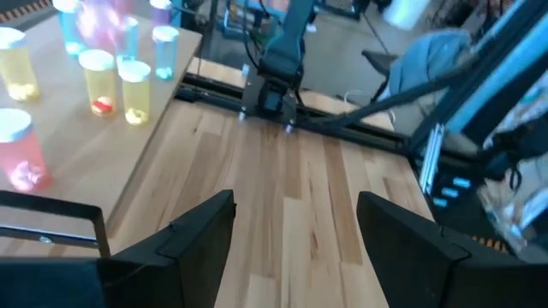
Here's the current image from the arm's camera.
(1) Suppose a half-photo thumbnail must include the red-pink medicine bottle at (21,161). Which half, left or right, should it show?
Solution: left
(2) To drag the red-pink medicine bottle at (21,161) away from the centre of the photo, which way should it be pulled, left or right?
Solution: left
